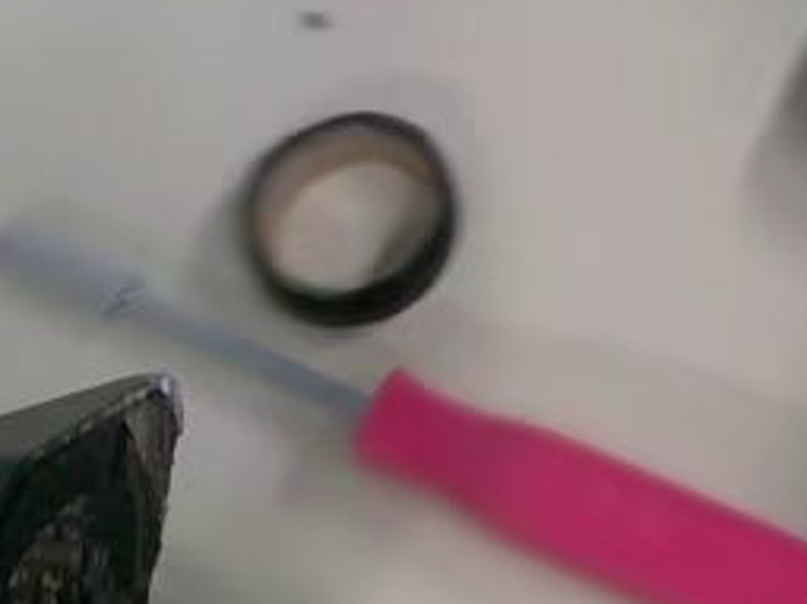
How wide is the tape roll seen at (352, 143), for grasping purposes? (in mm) 40 millimetres
